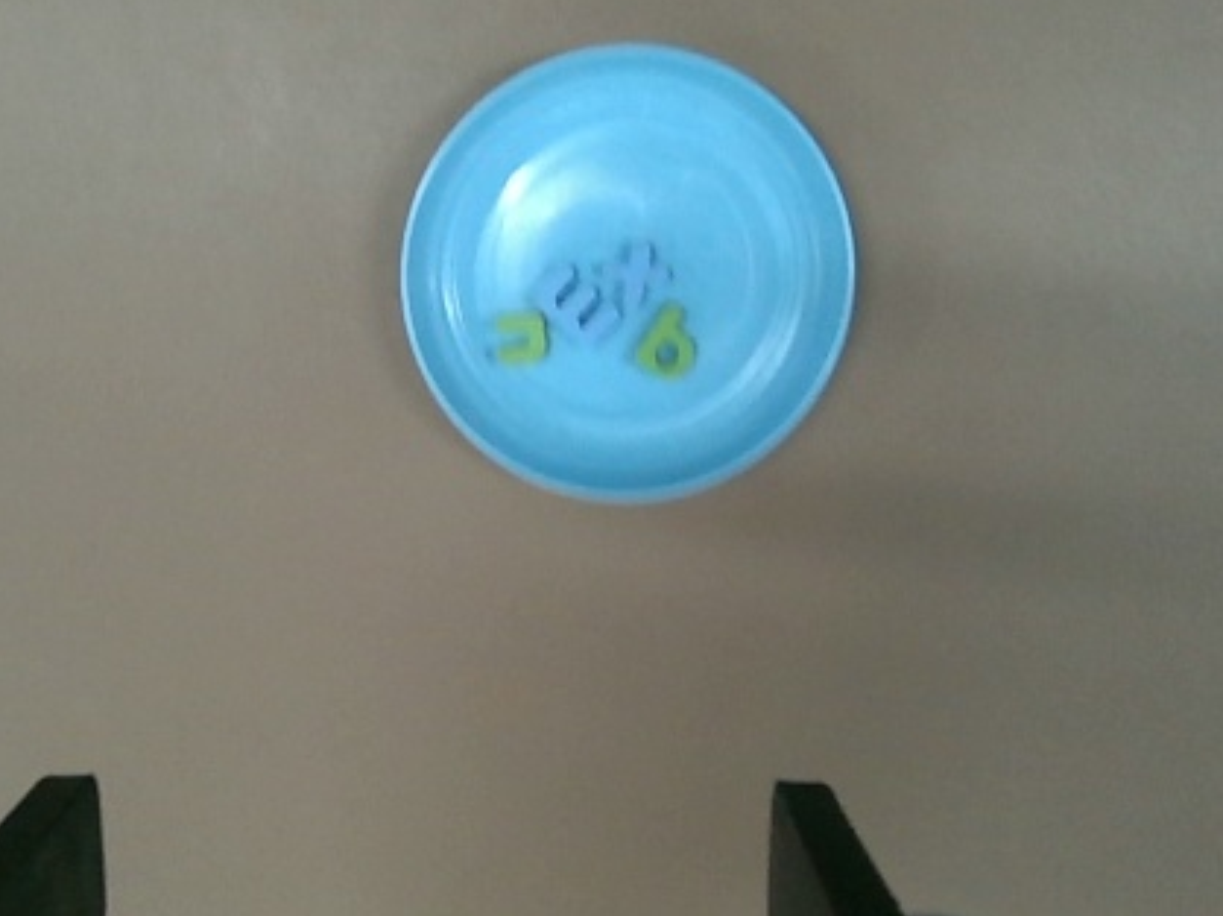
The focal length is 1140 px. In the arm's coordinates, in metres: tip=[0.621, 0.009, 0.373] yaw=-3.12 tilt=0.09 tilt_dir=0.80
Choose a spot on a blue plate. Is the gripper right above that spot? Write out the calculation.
Blue plate: pixel (633, 109)
Where the gripper would land: (538, 427)
Gap right in the picture ≈ 0.044 m
Gap up in the picture ≈ 0.143 m
Picture right, in the arm's axes = (cos(yaw), sin(yaw)) = (cos(-3.12), sin(-3.12)) = (-1.000, -0.022)
Picture up, in the arm's axes = (-sin(yaw), cos(yaw)) = (0.022, -1.000)
Move = gap right · picture right + gap up · picture up = 0.044 · (-1.000, -0.022) + 0.143 · (0.022, -1.000) = (-0.041, -0.144) m
Target = tip + move = (0.621, 0.009) + (-0.041, -0.144) = (0.580, -0.135) m
Distance to move = √((-0.041)² + (-0.144)²) = 0.150 m
Lined up (within 0.02 m)? 0.150 ≥ 0.02, so no
